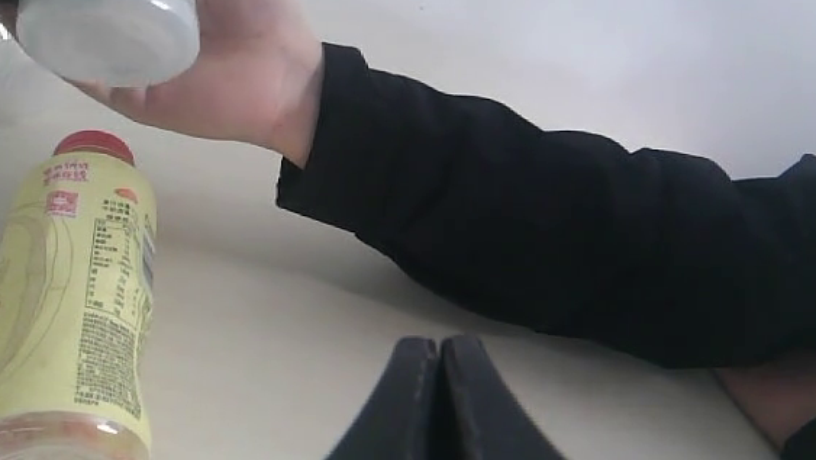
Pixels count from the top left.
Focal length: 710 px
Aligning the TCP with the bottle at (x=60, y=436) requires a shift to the left.
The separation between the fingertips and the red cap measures 0.295 m.
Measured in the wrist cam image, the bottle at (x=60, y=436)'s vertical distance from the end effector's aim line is 0.080 m down.
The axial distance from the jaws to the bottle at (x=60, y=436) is 0.089 m.
